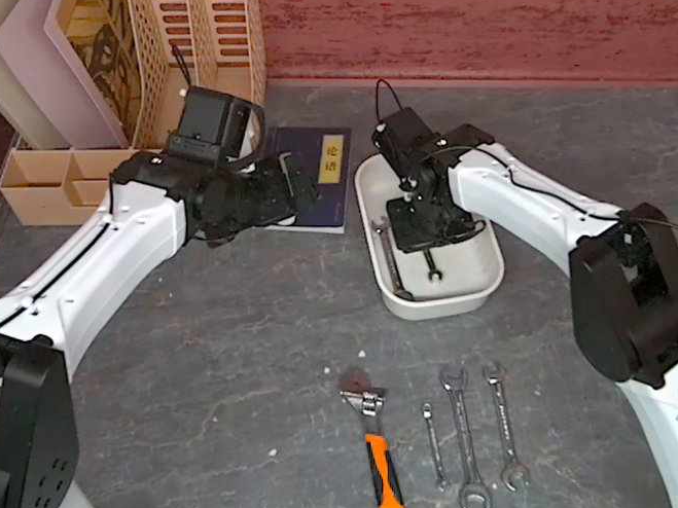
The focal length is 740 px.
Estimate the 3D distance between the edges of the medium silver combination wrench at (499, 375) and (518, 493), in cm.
13.4
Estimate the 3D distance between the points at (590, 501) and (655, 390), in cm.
28.5
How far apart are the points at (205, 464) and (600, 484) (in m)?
0.449
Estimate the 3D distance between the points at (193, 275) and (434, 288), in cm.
32.5
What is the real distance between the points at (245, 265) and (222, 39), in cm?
38.6
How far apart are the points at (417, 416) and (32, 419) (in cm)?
54.1
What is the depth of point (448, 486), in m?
0.835
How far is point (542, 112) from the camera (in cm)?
120.6
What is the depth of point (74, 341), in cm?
49.4
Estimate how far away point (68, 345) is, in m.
0.484
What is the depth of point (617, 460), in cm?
86.0
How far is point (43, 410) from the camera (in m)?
0.446
